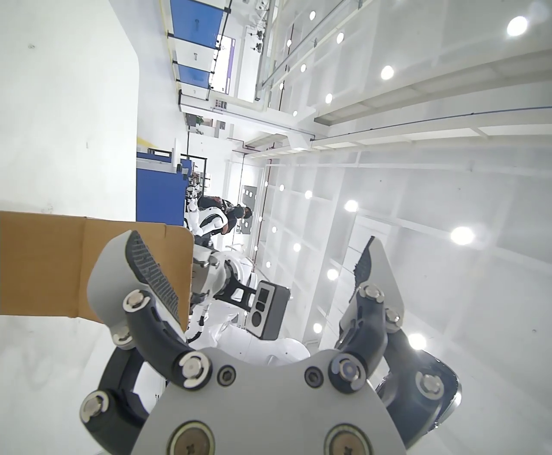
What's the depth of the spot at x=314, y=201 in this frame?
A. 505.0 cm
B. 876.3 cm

B

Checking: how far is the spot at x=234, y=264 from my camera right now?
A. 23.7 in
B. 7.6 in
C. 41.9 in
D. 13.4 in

D

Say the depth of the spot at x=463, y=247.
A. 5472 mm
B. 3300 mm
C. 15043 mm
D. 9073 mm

A

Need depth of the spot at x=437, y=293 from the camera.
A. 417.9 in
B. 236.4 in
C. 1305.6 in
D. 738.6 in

B

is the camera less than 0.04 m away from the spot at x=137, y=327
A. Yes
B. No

B

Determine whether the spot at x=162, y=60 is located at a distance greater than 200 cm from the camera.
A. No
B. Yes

B

